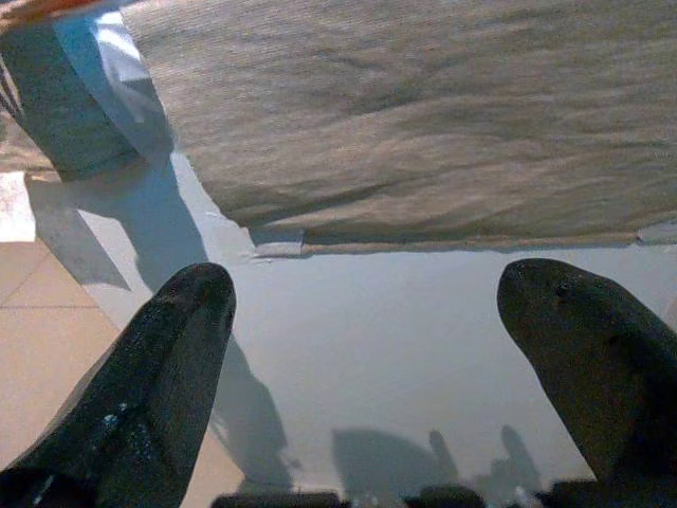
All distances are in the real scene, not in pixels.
[INFO] pixel 505,449 ↔ pixel 655,295 distance: 13 in
[INFO] pixel 459,415 camera distance: 20 in
[INFO] pixel 112,269 observed depth: 16 in
[INFO] pixel 274,363 camera range: 19 in
[INFO] pixel 505,449 camera distance: 22 in
[INFO] pixel 568,180–pixel 112,269 distance: 16 in
